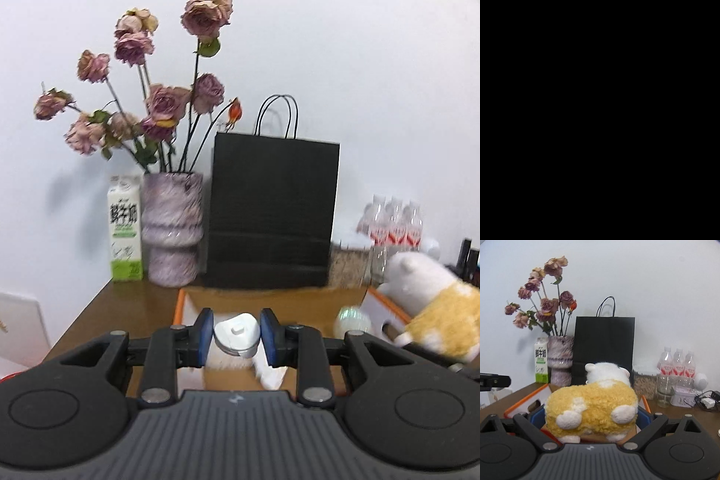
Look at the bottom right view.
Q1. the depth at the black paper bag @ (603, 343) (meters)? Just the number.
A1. 0.553

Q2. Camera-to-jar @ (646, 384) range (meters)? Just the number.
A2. 0.531

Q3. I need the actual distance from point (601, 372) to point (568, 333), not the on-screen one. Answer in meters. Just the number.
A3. 0.585

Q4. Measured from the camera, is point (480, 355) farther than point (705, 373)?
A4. yes

